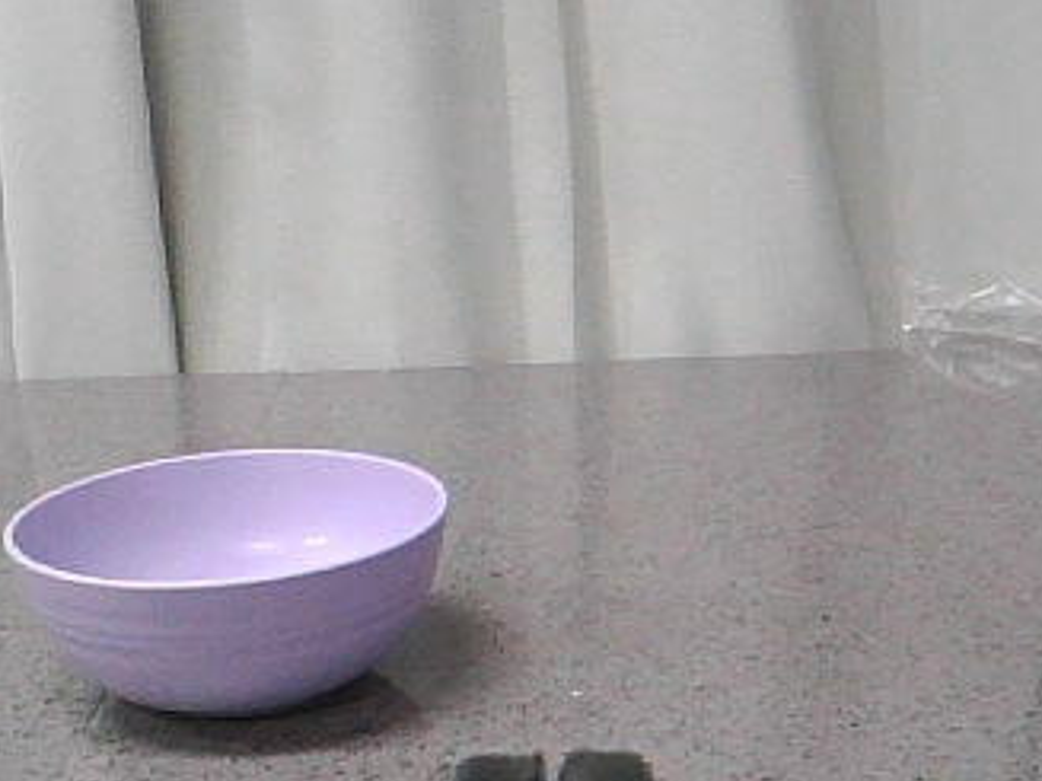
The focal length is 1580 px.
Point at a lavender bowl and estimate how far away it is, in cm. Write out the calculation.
Location: (250, 591)
Endpoints: (23, 583), (431, 583)
Apparent span = 431 - 23 = 408 px
Physical span ~ 11.4 cm
Depth = focal length * physical span / apparent span = 1580 * 11.4 / 408 = 44.1 cm
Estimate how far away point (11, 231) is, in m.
0.901
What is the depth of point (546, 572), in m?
0.588
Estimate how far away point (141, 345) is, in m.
0.921
